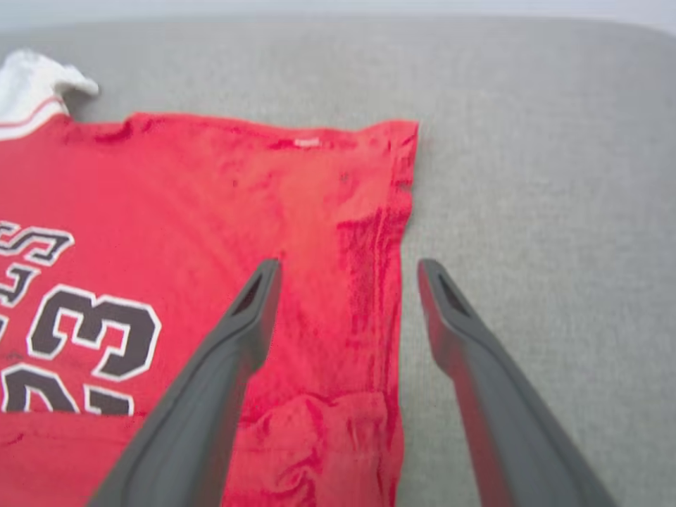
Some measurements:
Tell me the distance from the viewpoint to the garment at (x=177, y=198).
23.0 cm
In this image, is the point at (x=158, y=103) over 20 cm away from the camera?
yep
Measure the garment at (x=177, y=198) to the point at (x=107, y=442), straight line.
14.5 cm
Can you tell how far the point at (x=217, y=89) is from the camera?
29.1 cm
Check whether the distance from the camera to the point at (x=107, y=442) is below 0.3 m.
yep
